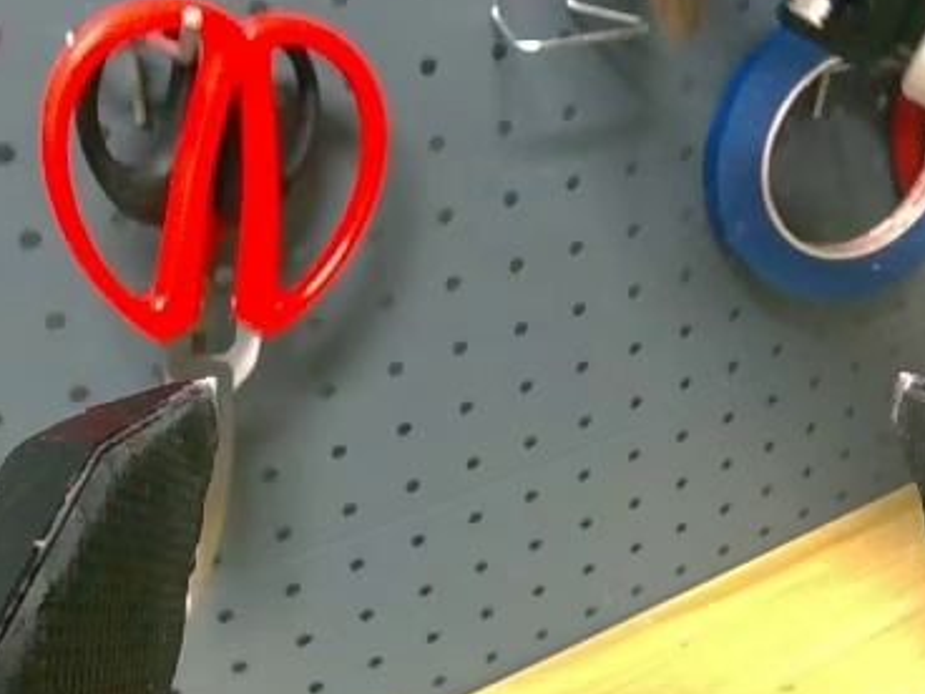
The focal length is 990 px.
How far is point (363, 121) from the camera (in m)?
0.26
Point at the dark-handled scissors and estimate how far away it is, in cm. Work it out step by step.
Pixel: (235, 84)
Endpoints: (43, 169), (383, 169)
Size in pixels = 383 − 43 = 340 px
True size ≈ 8.7 cm
Distance from the camera = focal length × true size ÷ size in pixels = 990 × 8.7 ÷ 340 = 25.3 cm
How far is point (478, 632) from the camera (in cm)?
39.6
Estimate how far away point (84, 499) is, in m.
0.07
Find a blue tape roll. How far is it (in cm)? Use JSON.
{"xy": [873, 260], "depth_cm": 37.9}
